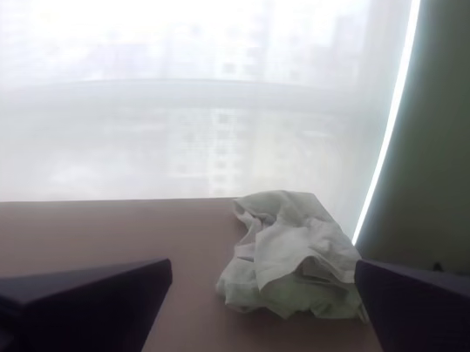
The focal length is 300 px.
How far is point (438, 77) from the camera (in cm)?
63.1
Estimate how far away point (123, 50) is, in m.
0.540
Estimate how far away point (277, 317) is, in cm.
35.5
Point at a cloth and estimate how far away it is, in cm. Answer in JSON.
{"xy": [289, 271], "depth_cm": 32.0}
